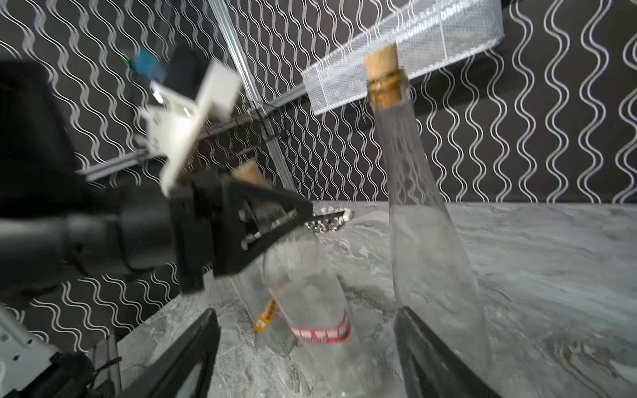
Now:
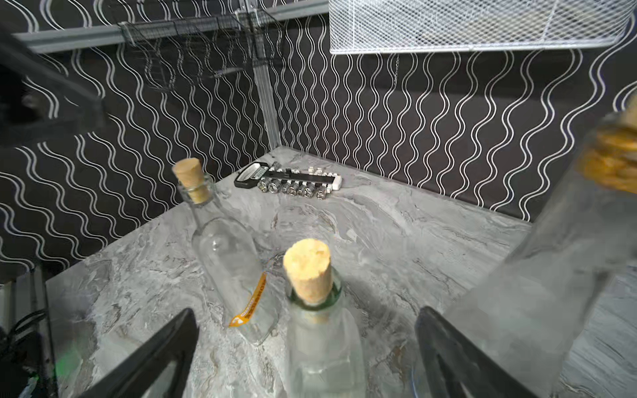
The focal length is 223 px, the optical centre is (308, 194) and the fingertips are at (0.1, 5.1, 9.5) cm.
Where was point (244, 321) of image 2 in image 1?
[266, 324]
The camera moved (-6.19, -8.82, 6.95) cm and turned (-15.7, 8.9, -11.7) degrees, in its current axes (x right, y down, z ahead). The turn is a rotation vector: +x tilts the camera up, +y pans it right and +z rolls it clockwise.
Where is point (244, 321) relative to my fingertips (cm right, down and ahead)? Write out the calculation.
Match in image 1: (266, 324)
Lens distortion: small
Corrected for the turn = (266, 324) rotated by (15.7, -8.9, 11.7) degrees = (217, 243)
Shift in y = 243 - 321 = -78 px
Pixels from centre = 243 - 194 = 49 px
Depth = (focal length * move down - pixels from centre * move ahead) / shift = (223 * (-8.82) - 49 * 6.95) / (-78) = (-1966.86 - 340.55) / (-78) = -2307.41 / (-78) = 29.6 cm
Right of the camera ~ -8.6 cm
Down from the camera ~ 15.8 cm
Offset = (right, down, depth) - fingertips = (-8.6, 15.8, 29.6) - (0.1, 5.1, 9.5) = (-8.7, 10.7, 20.1) cm
Would the fingertips close on that exact spot? no
